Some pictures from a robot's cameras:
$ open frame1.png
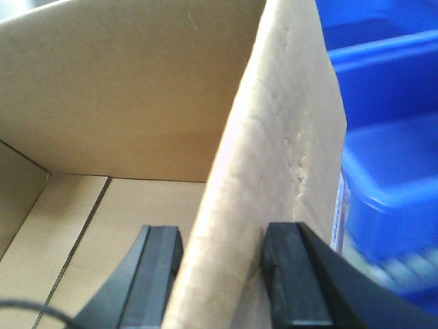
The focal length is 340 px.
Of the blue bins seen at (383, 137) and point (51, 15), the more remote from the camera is the blue bins seen at (383, 137).
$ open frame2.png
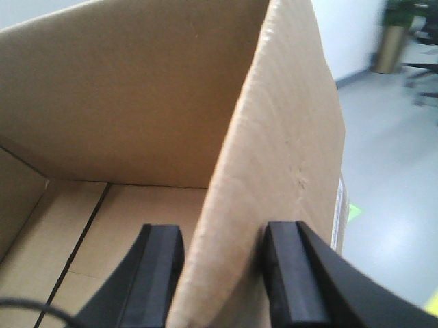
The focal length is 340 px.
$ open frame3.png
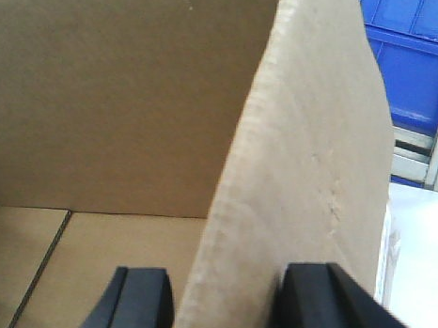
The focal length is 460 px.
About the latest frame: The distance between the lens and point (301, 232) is 126 millimetres.
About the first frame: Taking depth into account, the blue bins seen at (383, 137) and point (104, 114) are 595 millimetres apart.
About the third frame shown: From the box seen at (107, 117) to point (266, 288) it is 202 millimetres.
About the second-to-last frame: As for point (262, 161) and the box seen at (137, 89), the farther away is the box seen at (137, 89).
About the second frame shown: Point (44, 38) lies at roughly 241 millimetres from the camera.
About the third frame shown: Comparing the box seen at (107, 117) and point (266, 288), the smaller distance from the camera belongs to point (266, 288).
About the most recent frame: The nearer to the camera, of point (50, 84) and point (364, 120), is point (364, 120).
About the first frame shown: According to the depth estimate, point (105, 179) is 428 millimetres from the camera.
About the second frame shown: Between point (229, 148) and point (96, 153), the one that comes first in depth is point (229, 148).
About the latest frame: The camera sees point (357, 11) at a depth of 188 millimetres.
